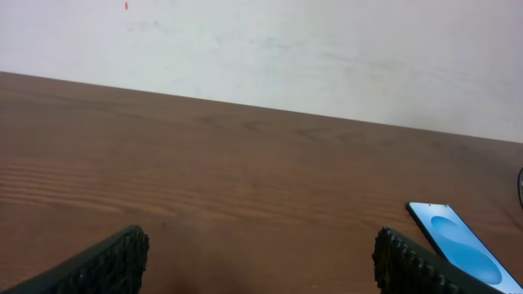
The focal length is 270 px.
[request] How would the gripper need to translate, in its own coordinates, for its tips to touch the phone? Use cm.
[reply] 25 to the right, 19 down, 18 forward
